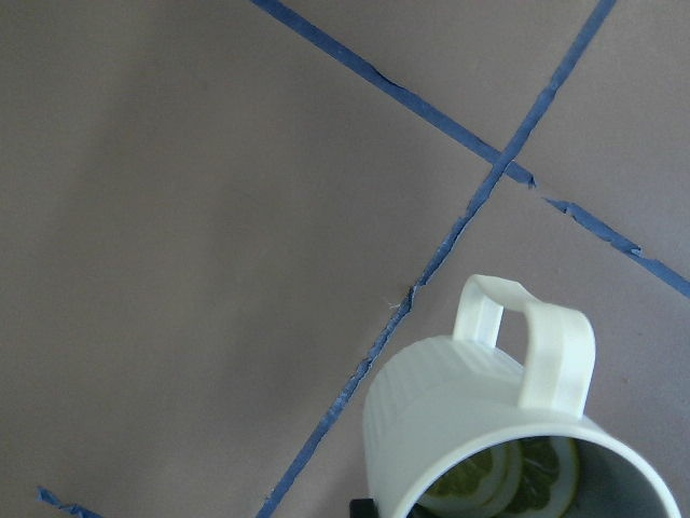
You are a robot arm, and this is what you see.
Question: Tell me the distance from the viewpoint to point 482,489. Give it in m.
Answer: 0.185

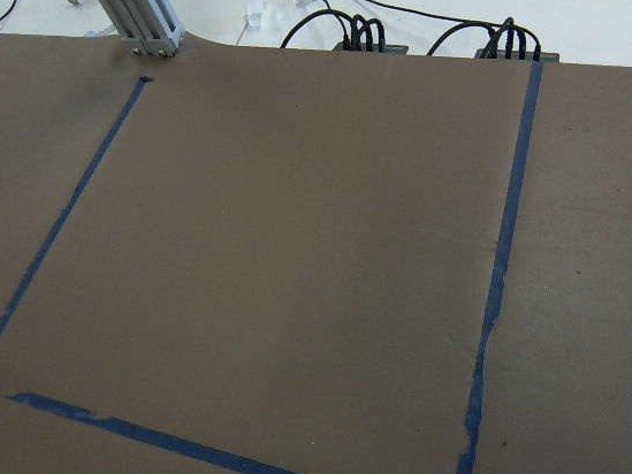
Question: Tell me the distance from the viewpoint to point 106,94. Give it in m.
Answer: 0.591

